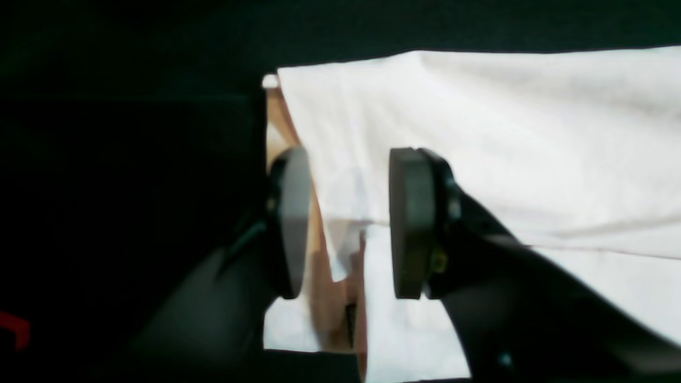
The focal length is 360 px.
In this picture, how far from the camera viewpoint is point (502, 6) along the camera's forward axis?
5.75 inches

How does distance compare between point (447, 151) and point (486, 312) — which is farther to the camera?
point (447, 151)

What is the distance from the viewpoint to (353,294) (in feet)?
0.58

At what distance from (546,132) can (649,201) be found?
0.181 feet

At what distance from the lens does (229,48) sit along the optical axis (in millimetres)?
168

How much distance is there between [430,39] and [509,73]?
3.7cm

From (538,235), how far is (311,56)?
0.13m

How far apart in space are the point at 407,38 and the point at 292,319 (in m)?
0.14

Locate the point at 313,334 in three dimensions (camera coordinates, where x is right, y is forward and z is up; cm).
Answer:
(-1.3, 17.9, -7.1)

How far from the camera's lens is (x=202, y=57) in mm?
170

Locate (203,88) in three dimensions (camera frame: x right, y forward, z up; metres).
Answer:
(-0.065, 0.172, 0.049)

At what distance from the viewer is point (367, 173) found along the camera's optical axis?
0.523 feet

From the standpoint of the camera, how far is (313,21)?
0.16m

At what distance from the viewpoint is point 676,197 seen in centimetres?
14.8

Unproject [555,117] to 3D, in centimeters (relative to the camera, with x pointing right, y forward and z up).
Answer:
(9.3, 15.0, 3.2)

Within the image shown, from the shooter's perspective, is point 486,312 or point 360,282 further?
point 360,282

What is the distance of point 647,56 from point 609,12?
0.97 inches

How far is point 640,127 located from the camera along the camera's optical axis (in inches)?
5.75

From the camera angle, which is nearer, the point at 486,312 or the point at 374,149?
the point at 486,312

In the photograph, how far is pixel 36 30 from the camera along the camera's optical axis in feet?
0.58

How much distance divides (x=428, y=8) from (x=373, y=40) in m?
0.03
